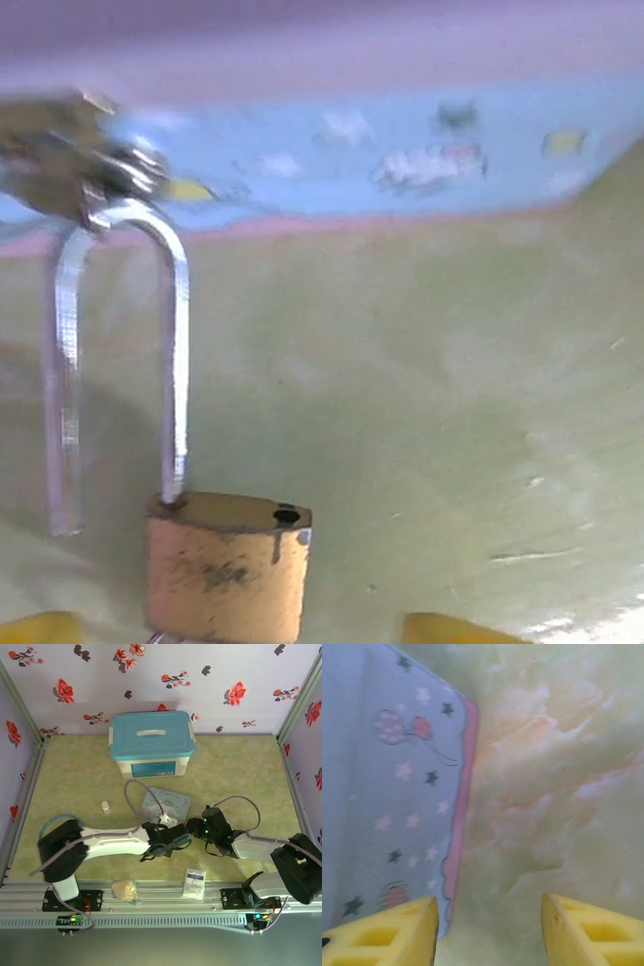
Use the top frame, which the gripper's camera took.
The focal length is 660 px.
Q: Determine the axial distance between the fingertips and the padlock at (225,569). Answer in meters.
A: 0.019 meters
